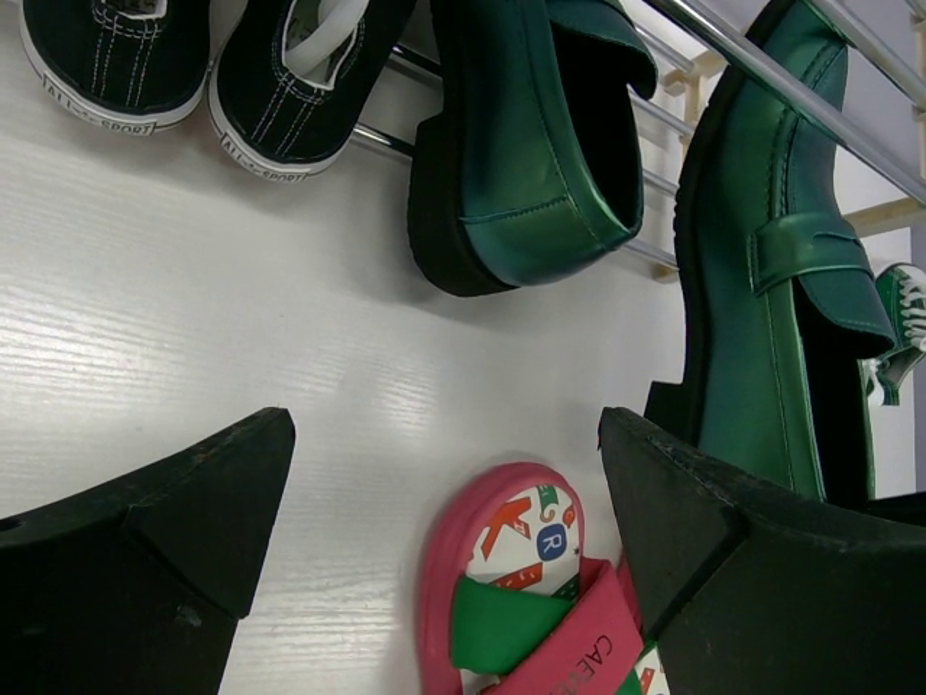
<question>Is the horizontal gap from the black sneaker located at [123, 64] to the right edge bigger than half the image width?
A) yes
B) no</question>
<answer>A) yes</answer>
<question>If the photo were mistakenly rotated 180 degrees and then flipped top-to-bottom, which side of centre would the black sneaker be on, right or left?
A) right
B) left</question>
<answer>A) right</answer>
